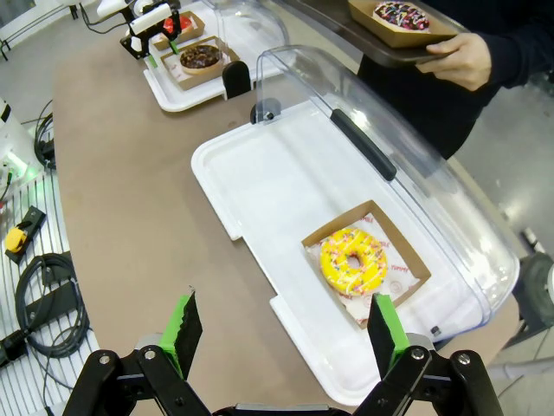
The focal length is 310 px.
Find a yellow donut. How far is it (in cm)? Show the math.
Position in the image: (347, 243)
Opposite edges: (353, 228), (353, 295)
Apparent span = 295 - 228 = 67 px
True span ≈ 9.1 cm
Distance from the camera = focal length · true span / apparent span = 310 · 9.1 / 67 = 42.1 cm
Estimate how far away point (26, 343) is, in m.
0.479
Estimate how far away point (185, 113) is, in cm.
57.6
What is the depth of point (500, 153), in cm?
170.7
